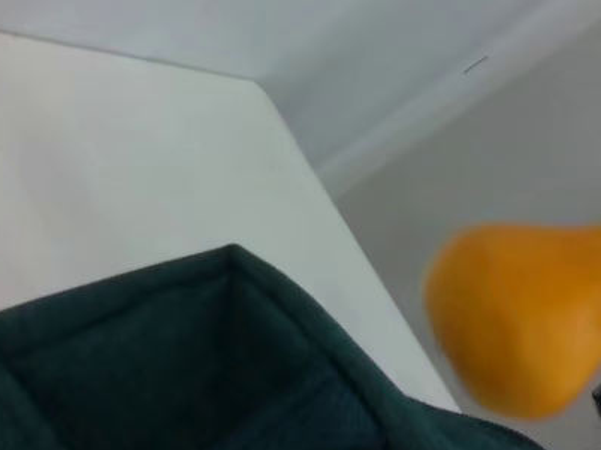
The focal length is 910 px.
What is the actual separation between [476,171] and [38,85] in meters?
1.097

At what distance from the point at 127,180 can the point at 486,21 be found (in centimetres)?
64.4

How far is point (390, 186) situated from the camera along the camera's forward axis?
1.614 m

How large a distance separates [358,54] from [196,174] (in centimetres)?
34.4

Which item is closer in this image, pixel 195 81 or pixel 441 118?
pixel 195 81

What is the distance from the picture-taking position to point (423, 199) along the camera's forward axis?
160.4 centimetres

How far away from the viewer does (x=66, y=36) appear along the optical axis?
2.011 feet

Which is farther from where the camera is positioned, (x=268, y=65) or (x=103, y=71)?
(x=268, y=65)

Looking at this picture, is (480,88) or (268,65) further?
(480,88)

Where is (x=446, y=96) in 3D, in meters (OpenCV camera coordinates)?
(0.219, -0.194, 1.374)

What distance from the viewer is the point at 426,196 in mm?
1601

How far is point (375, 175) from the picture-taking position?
1.616 meters

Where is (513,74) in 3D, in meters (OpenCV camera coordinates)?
(0.340, -0.242, 1.467)

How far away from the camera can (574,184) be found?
152.9cm

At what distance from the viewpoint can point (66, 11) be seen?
1.900 feet

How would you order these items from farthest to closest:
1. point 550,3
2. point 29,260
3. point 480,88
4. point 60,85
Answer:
1. point 480,88
2. point 550,3
3. point 60,85
4. point 29,260

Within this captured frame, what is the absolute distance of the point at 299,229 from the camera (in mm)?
807

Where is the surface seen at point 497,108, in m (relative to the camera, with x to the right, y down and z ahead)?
(0.327, -0.195, 1.528)

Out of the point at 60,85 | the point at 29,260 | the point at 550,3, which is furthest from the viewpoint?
the point at 550,3

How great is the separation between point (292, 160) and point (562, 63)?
0.768 meters

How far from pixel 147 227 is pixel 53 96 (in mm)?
103

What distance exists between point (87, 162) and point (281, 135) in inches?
13.38

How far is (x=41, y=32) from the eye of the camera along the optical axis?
1.929ft
